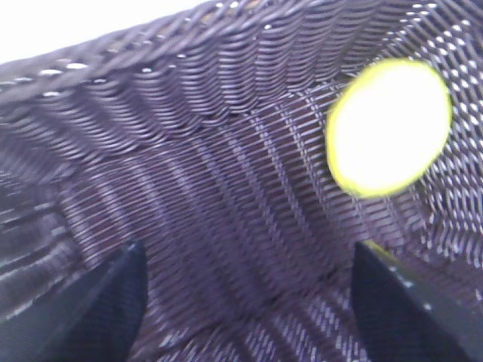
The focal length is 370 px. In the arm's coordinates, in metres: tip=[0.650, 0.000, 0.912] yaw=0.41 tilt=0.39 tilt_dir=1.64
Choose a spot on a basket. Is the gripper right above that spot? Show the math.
Basket: at (259, 215)
Going straight down, the gripper lands at: (220, 218)
Error right in the picture: about 0.027 m
Error up in the picture: about 0.002 m
Picture right, in the arm's axes = (cos(yaw), sin(yaw)) = (cos(0.41), sin(0.41)) = (0.917, 0.399)
Picture up, in the arm's axes = (-sin(yaw), cos(yaw)) = (-0.399, 0.917)
Move = error right * picture right + error up * picture up = 0.027 * (0.917, 0.399) + 0.002 * (-0.399, 0.917) = (0.024, 0.013) m
Goal = tip + move = (0.650, 0.000) + (0.024, 0.013) = (0.674, 0.013) m
Distance to move = sqrt(0.024^2 + 0.013^2) = 0.027 m
Lined up (within 0.02 m)? 0.027 >= 0.02, so no
